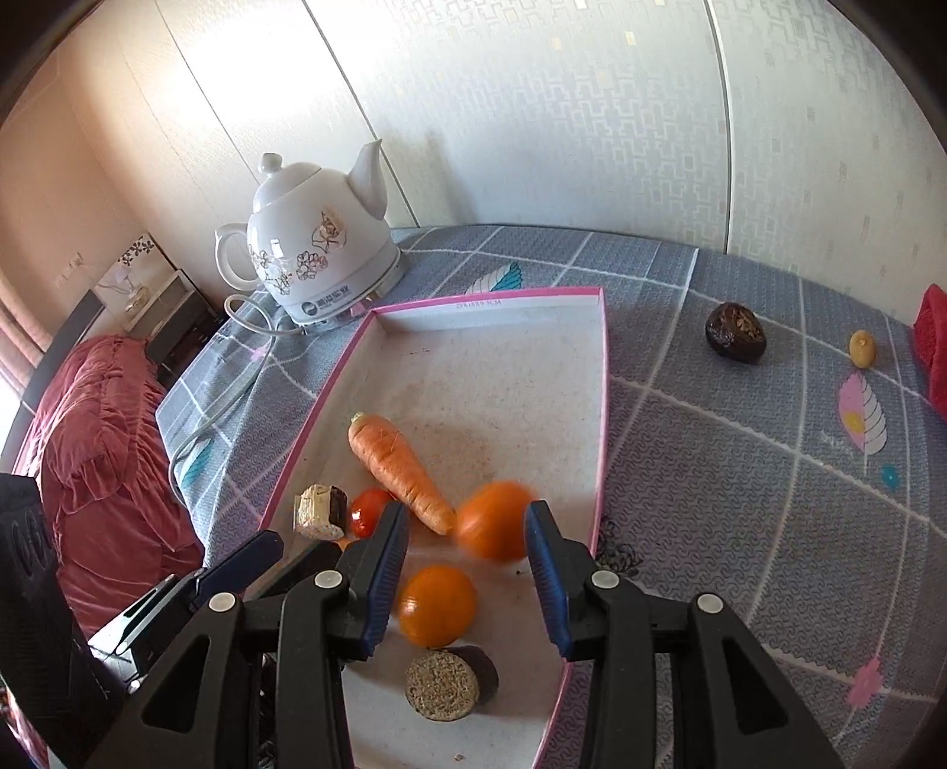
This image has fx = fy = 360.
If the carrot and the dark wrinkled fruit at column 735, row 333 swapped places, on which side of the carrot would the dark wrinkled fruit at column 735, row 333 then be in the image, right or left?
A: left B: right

A

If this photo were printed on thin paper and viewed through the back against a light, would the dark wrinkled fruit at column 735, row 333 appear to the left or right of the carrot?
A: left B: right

A

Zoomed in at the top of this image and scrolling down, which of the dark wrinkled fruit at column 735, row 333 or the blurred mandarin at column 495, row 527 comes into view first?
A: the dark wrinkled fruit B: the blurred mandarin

A

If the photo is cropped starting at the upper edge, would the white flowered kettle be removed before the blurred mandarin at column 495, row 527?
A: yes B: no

A

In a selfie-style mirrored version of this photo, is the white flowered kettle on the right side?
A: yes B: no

A

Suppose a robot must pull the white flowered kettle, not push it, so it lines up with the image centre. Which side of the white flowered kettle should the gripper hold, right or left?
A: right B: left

A

